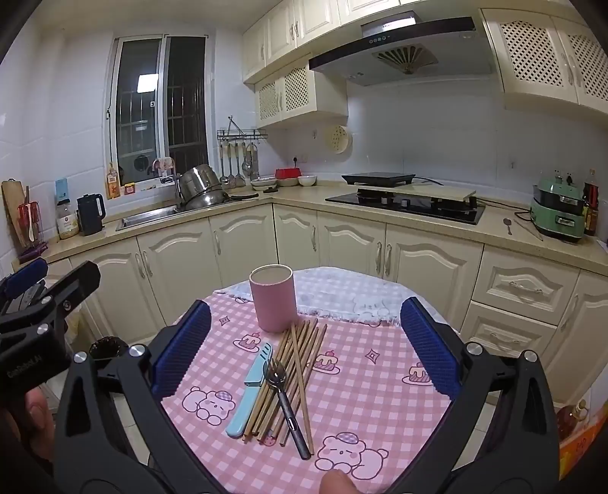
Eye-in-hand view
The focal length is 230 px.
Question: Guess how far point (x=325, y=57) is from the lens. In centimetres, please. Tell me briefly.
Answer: In camera coordinates, point (x=325, y=57) has a depth of 94.8 cm.

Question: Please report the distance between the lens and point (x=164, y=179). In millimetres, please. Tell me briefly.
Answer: Seen from the camera, point (x=164, y=179) lies at a depth of 1400 mm.

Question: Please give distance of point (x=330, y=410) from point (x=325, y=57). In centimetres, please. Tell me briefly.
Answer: Going straight from point (x=330, y=410) to point (x=325, y=57) covers 133.6 cm.

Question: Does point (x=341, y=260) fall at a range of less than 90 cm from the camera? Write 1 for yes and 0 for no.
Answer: 0

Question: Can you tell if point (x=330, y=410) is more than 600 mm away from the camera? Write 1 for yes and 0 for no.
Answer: 0

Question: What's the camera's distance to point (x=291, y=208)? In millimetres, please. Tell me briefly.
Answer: Point (x=291, y=208) has a depth from the camera of 1361 mm.

